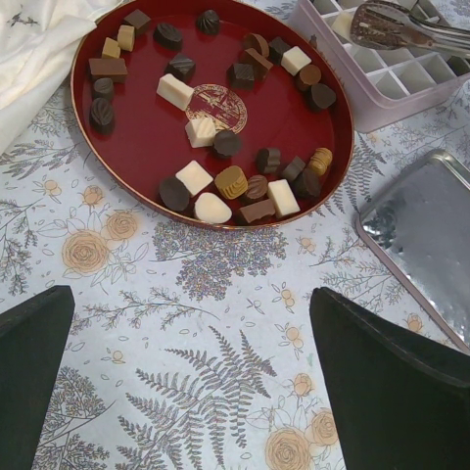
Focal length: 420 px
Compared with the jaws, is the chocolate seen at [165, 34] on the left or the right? left
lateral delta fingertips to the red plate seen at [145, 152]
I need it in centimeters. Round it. left: 5
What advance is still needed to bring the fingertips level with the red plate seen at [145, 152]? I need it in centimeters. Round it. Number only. 25
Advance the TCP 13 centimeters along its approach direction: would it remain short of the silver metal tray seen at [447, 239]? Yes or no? Yes.
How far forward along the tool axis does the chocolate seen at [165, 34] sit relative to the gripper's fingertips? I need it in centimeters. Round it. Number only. 39
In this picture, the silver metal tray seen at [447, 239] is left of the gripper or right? right
